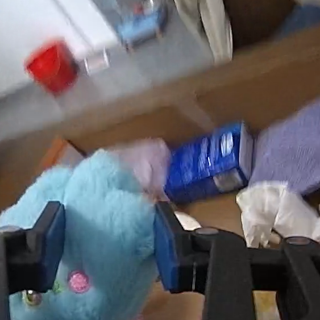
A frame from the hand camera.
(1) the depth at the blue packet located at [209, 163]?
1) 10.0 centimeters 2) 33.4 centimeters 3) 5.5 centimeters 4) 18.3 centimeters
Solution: 2
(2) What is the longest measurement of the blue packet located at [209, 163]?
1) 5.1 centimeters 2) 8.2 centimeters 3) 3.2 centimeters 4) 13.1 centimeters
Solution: 2
